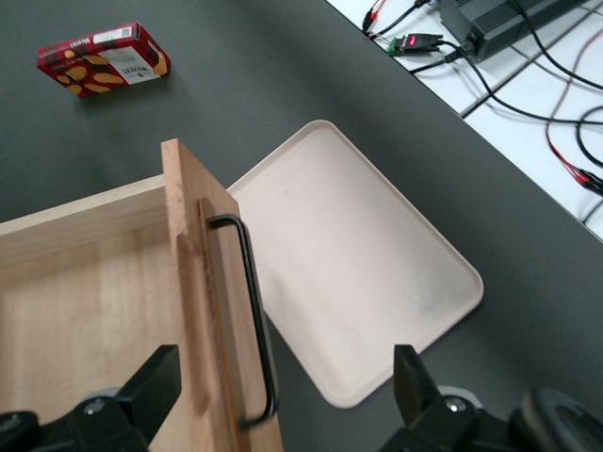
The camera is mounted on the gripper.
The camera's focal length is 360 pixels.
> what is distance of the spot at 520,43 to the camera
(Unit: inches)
Estimated at 23.3 inches.
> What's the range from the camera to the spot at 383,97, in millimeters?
Somewhere near 605 millimeters.
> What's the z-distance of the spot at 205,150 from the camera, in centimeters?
The depth is 65.4 centimeters.
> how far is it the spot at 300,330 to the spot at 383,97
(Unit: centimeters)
40.1 centimeters
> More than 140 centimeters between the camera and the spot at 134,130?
no
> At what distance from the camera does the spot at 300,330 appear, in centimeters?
The camera is 53.7 centimeters from the spot at 300,330.
